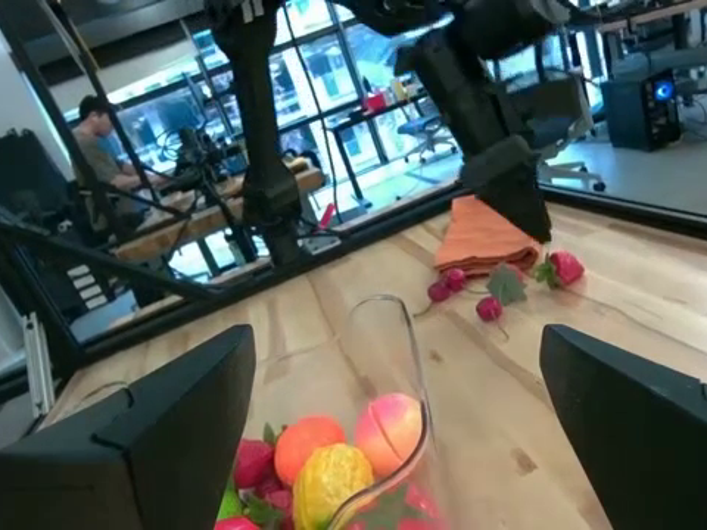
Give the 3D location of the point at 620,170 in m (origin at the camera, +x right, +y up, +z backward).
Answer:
(1.786, 0.635, -3.132)

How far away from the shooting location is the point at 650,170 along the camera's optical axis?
2947 mm

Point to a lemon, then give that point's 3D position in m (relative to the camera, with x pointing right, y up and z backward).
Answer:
(332, 474), at (-0.012, -0.119, -0.273)

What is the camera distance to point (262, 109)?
2.097 ft

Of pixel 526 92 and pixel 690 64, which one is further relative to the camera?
pixel 690 64

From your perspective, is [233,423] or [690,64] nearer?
[233,423]

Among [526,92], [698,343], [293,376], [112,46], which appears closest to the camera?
[698,343]

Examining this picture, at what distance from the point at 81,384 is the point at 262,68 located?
0.498m

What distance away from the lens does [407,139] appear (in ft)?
13.072

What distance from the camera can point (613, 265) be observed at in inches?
18.03

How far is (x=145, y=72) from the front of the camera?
3883mm

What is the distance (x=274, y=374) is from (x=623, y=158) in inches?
139.95

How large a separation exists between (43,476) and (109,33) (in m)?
4.531

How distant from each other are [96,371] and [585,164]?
3589 millimetres

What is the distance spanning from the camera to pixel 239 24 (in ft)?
1.847

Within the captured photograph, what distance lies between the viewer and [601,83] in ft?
11.099

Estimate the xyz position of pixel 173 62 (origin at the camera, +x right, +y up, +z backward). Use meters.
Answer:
(-1.453, 1.635, -3.878)

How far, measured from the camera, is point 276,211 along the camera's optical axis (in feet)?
2.344
